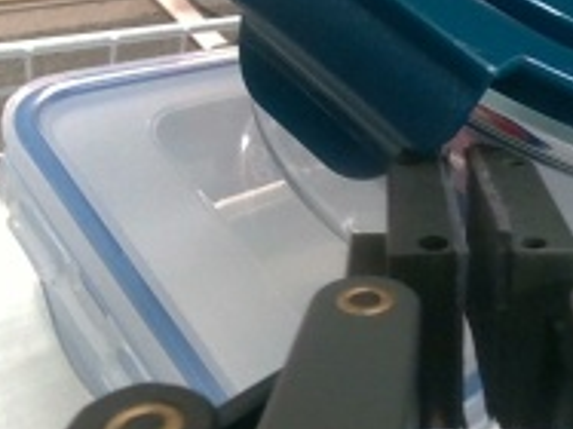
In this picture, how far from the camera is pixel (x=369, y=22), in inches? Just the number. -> 4.7
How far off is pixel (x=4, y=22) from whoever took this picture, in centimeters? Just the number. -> 174.1
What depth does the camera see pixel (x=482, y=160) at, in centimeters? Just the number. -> 10.8
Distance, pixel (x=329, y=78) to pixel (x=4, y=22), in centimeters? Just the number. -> 179.7
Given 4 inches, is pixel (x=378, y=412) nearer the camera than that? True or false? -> True
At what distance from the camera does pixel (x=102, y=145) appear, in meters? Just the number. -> 0.171
